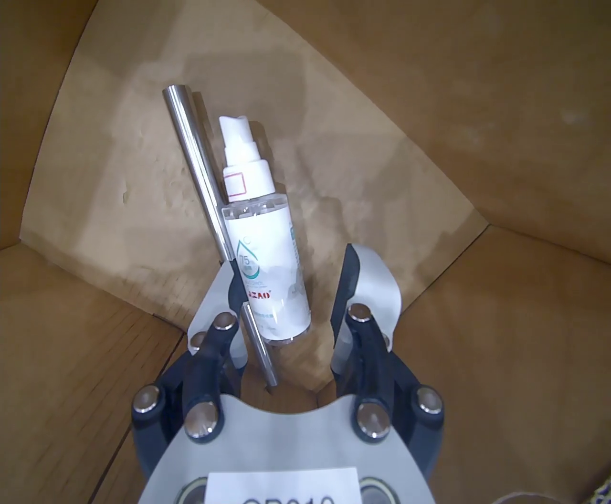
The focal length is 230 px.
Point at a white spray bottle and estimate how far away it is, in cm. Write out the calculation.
Position in the image: (258, 214)
Endpoints: (237, 118), (283, 343)
Size in pixels = sqrt((283 - 237)^2 + (343 - 118)^2) = 230 px
Actual size: about 14.0 cm
Distance from the camera = focal length * actual size / size in pixels = 230 * 14.0 / 230 = 14.0 cm
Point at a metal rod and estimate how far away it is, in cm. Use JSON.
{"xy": [179, 100], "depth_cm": 12.4}
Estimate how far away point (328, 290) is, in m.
0.19
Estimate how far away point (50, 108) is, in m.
0.13
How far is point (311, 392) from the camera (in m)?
0.23
